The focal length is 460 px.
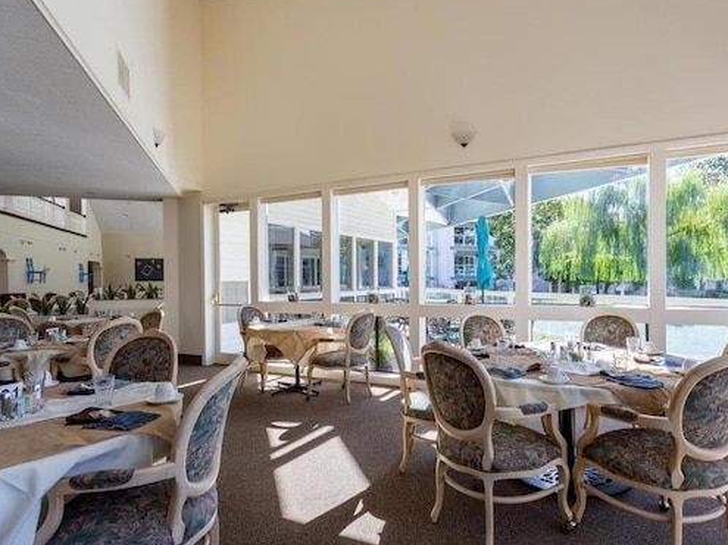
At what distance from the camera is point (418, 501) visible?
2.77 meters

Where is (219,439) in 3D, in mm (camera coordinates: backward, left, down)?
(-2008, 616, 721)

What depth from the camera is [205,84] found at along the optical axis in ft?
22.7

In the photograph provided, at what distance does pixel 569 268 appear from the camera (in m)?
4.78

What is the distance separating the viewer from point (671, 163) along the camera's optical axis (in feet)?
13.9

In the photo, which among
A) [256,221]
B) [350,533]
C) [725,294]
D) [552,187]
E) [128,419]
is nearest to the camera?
[128,419]

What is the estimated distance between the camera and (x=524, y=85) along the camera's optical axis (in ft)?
15.7

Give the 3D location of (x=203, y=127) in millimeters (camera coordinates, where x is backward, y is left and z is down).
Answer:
(-6959, 2370, -2167)

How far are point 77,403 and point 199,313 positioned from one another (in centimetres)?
499

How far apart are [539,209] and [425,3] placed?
2.75m

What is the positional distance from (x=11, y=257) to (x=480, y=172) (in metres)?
15.6

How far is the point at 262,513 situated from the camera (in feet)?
8.92

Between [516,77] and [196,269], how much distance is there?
5269mm

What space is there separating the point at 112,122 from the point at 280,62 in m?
2.99

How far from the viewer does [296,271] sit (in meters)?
6.75

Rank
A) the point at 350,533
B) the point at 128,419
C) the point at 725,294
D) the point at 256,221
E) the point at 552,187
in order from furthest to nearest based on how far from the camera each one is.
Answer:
the point at 256,221, the point at 552,187, the point at 725,294, the point at 350,533, the point at 128,419

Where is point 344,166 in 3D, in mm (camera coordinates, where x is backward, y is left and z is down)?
(-5875, 234, -1352)

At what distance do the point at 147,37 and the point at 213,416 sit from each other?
505 centimetres

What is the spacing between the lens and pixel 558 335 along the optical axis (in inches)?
188

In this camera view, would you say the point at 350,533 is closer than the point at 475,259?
Yes

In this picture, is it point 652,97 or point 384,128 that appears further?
point 384,128

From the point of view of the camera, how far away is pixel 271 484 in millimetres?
3098
